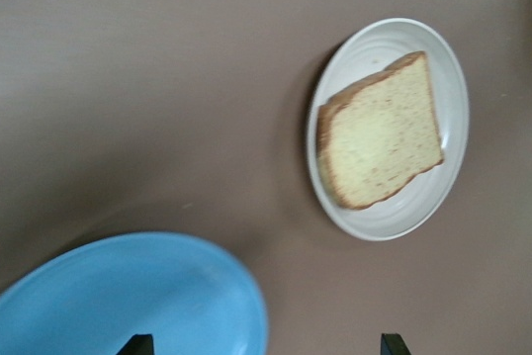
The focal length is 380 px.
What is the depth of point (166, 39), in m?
0.255
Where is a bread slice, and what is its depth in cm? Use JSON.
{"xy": [379, 138], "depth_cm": 34.9}
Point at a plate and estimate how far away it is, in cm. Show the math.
Position in the image: (385, 40)
Edges: (387, 19), (387, 238)
Span in pixels = 238 - 19 = 219 px
Real span ≈ 20.1 cm
Depth = focal length * real span / span in pixels = 380 * 20.1 / 219 = 34.9 cm
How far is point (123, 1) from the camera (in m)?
0.238
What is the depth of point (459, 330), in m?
0.522
